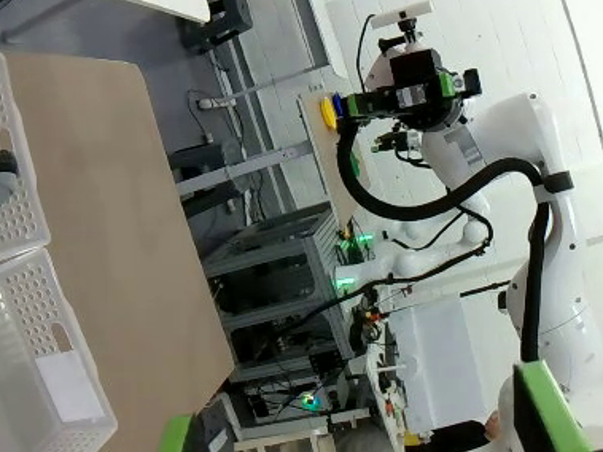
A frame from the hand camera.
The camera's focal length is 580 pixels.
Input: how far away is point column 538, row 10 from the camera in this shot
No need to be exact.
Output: 3.8 m
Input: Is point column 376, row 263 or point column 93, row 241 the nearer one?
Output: point column 93, row 241
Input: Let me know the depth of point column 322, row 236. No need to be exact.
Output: 2.6 m
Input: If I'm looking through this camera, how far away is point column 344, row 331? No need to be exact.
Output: 2.6 m
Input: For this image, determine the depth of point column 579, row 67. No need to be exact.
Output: 3.8 m
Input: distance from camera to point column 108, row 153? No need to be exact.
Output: 0.9 m
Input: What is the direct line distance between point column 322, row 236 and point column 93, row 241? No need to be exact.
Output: 1.8 m
